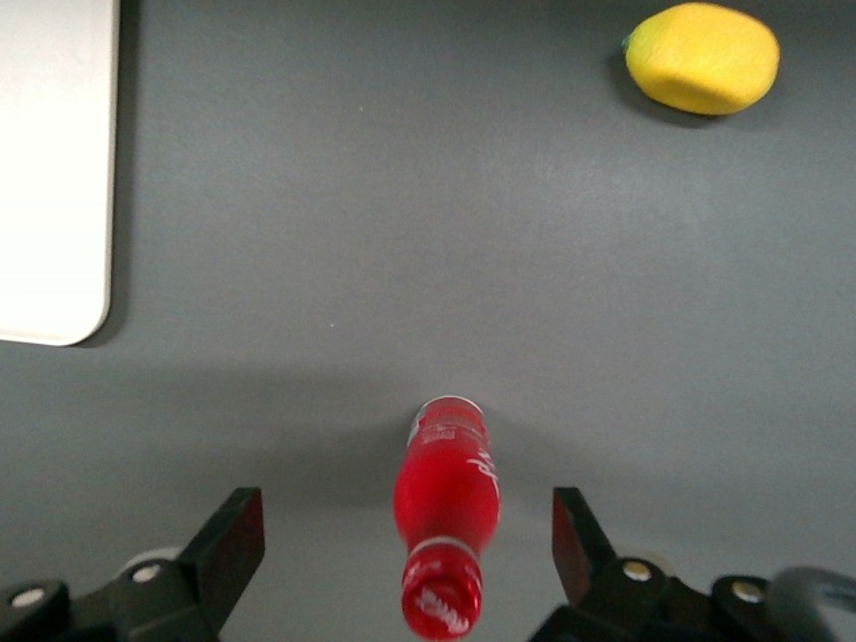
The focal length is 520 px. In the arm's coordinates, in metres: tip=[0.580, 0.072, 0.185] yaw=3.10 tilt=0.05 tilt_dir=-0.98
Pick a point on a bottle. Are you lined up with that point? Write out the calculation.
Bottle: pixel (448, 494)
Where the gripper would land: (430, 375)
Error right in the image ≈ 0.013 m
Error up in the image ≈ -0.025 m
Image right, in the arm's axes = (cos(yaw), sin(yaw)) = (cos(3.10), sin(3.10)) = (-0.999, 0.042)
Image up, in the arm's axes = (-sin(yaw), cos(yaw)) = (-0.042, -0.999)
Move = error right × image right + error up × image up = 0.013 × (-0.999, 0.042) + (-0.025) × (-0.042, -0.999) = (-0.012, 0.026) m
New position = tip + move = (0.580, 0.072) + (-0.012, 0.026) = (0.568, 0.098) m
Length of the move = √((-0.012)² + 0.026²) = 0.029 m
Lined up (within 0.02 m)? 0.029 ≥ 0.02, so no
